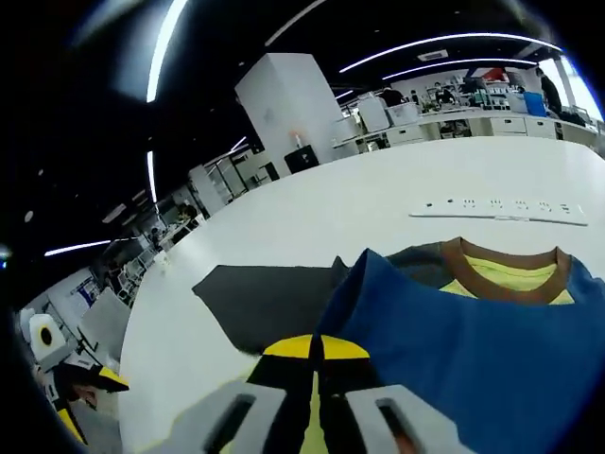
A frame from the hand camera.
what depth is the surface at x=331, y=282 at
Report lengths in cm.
roughly 21.1 cm
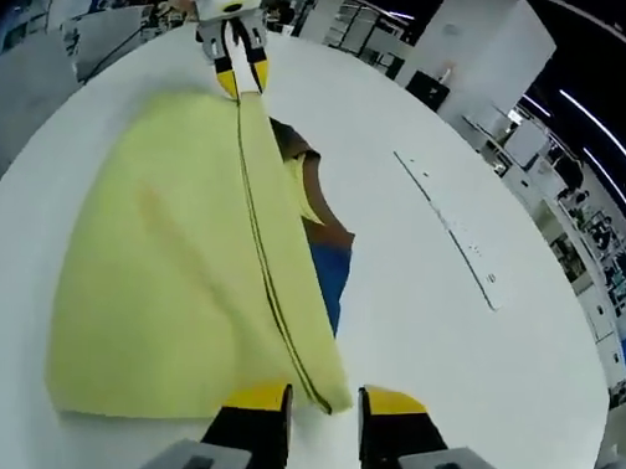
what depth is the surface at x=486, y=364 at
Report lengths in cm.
roughly 19.0 cm
